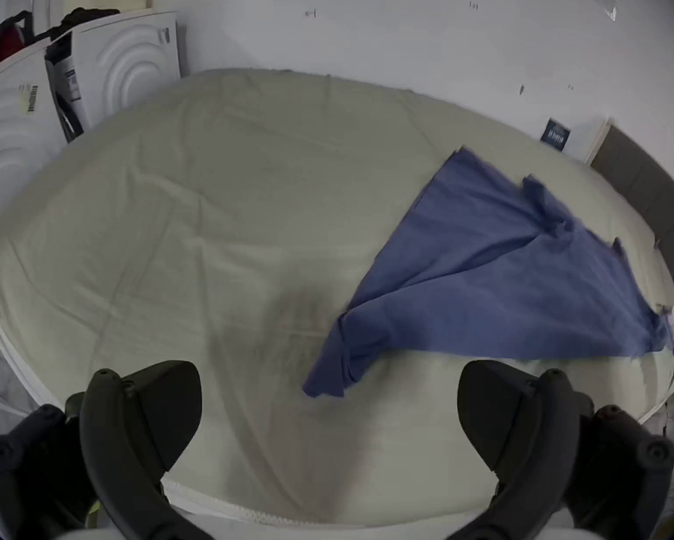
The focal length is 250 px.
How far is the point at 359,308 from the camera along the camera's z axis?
0.181 m

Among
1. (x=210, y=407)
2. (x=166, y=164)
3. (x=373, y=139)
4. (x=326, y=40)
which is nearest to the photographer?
(x=210, y=407)

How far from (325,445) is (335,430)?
0.012 metres

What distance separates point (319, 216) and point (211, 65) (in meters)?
1.229

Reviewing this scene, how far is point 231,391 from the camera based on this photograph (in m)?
0.141

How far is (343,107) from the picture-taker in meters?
0.389

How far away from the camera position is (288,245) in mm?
206

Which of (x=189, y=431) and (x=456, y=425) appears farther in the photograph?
(x=456, y=425)

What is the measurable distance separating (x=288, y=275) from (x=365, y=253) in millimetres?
68

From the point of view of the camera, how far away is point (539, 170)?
397mm

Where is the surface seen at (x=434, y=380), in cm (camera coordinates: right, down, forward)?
(6.9, 8.0, 16.1)

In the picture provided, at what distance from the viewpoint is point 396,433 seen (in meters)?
0.139

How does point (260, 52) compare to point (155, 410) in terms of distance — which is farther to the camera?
point (260, 52)

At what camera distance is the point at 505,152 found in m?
0.405

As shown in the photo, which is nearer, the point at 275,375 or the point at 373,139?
the point at 275,375

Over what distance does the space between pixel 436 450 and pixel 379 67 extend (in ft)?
3.743

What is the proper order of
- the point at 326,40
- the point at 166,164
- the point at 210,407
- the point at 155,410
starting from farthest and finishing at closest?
the point at 326,40 → the point at 166,164 → the point at 210,407 → the point at 155,410

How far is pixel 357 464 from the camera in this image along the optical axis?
4.96 inches

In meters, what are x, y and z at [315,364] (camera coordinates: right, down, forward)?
(-0.014, 0.063, 0.159)

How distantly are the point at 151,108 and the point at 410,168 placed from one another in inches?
20.26

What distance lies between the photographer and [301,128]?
1.046ft

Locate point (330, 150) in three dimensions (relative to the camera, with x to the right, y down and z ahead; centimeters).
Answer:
(-0.7, -15.2, 29.3)

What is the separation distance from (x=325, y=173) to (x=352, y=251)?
10.9 centimetres
